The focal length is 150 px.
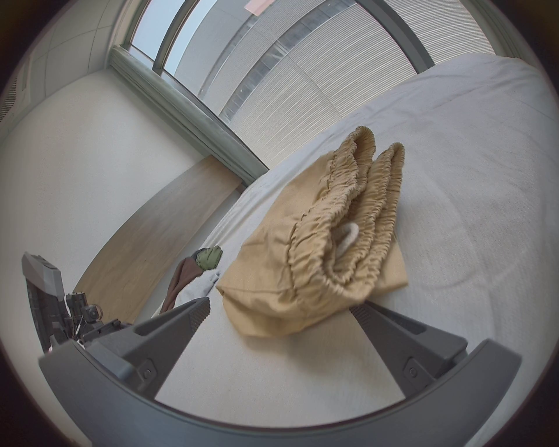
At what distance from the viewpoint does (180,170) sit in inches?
41.16

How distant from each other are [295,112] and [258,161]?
0.47 meters

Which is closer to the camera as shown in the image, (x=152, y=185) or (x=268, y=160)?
(x=152, y=185)

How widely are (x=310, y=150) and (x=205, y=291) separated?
663 mm

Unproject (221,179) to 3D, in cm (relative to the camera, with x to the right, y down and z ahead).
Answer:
(-48.6, -37.4, 119.8)

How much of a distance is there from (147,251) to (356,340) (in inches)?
40.61

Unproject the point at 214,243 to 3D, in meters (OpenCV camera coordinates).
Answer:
(-0.296, 0.091, 0.663)

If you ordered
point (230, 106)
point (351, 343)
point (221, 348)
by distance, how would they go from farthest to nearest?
1. point (230, 106)
2. point (221, 348)
3. point (351, 343)

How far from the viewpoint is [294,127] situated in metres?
0.98

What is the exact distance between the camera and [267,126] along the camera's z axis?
103.4cm

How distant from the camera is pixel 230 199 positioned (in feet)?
4.10

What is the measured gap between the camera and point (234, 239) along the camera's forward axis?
480mm

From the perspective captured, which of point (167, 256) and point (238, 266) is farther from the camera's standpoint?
point (167, 256)

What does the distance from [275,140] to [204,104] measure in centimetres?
75.7

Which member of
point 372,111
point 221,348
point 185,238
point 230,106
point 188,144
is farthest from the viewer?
point 188,144

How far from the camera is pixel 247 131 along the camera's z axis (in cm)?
112.0

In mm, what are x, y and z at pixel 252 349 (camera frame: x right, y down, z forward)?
(-28, 133, 131)

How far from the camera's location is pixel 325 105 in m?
0.80

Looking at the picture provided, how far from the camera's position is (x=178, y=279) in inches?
17.24

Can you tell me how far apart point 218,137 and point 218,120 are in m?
0.21

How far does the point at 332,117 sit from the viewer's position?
833 mm

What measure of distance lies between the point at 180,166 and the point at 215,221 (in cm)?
54.8

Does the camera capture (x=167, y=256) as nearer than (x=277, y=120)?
Yes
